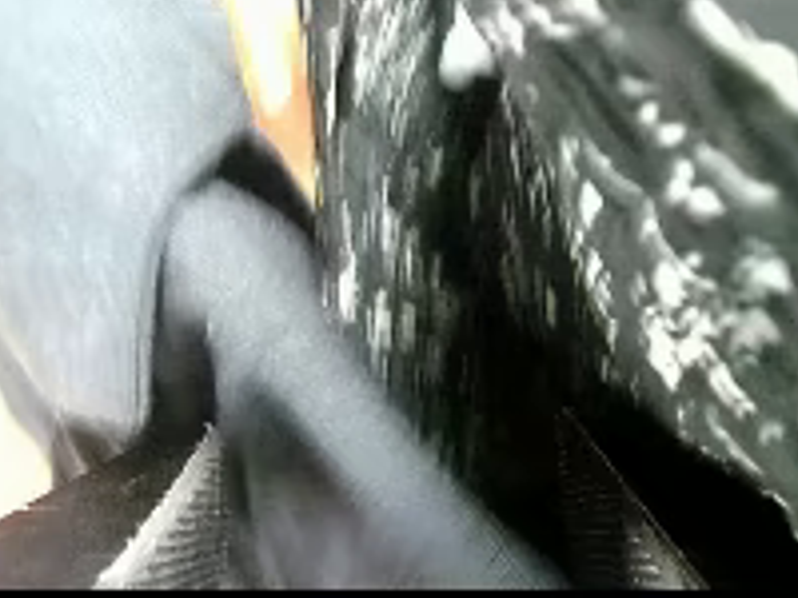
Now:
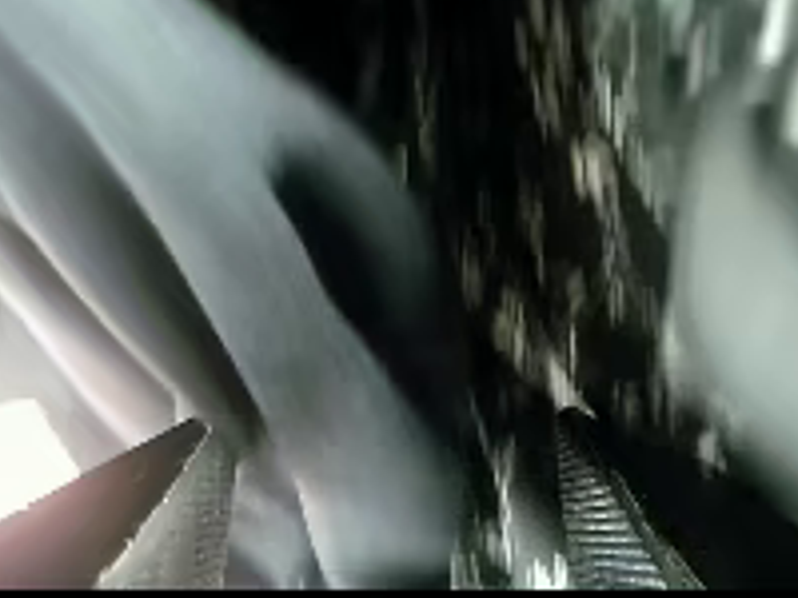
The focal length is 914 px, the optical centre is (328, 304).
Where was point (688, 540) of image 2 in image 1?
on the gripper
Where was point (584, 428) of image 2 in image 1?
on the gripper
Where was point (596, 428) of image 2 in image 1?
on the gripper
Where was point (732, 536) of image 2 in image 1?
on the gripper
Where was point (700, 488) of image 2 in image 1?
on the gripper
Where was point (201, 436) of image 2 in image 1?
on the gripper
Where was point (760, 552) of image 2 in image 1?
on the gripper
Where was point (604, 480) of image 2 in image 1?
on the gripper
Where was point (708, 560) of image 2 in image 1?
on the gripper
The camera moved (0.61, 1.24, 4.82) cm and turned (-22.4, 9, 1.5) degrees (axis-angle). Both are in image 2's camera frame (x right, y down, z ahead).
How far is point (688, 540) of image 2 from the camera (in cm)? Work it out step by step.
Match in image 1: it moves with the camera, so can't triangulate
Depth by eye: about 11.8 cm
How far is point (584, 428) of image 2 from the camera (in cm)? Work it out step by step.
Match in image 1: it moves with the camera, so can't triangulate
Depth by eye: about 15.6 cm
